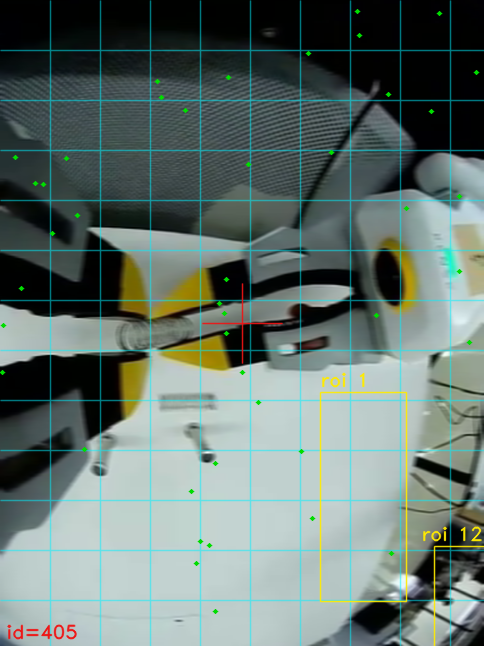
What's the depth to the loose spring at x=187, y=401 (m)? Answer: I'd say 0.235 m.
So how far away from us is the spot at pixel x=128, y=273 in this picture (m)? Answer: Depth: 0.092 m.
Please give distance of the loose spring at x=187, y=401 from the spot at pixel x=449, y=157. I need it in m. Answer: Somewhere around 0.261 m.
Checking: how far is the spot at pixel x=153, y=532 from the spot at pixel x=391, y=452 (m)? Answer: My estimate is 0.385 m.
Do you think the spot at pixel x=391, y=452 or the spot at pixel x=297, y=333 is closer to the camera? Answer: Closer: the spot at pixel x=297, y=333
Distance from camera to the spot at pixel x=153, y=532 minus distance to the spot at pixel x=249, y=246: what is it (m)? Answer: Roughly 0.069 m farther from the camera.
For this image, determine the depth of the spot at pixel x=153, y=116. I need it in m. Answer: Approximately 0.144 m.
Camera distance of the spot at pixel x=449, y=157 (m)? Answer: About 0.063 m.
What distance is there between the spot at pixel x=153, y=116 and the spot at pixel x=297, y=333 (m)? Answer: The distance is about 0.193 m.
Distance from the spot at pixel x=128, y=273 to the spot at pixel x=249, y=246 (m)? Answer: Looks like 0.073 m.
